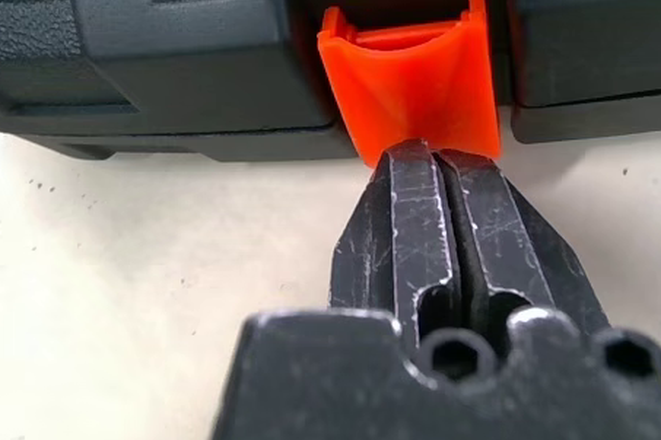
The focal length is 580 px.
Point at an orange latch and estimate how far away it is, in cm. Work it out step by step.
Location: (416, 82)
Opposite edges: (333, 89), (490, 72)
Apparent size = √((490 − 333)² + (89 − 72)²) = 158 px
Actual size ≈ 2.5 cm
Distance from the camera = focal length × actual size / apparent size = 580 × 2.5 / 158 = 9.2 cm
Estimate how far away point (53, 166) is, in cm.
15.5
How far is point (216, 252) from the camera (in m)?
0.133
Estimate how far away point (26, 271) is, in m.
0.142
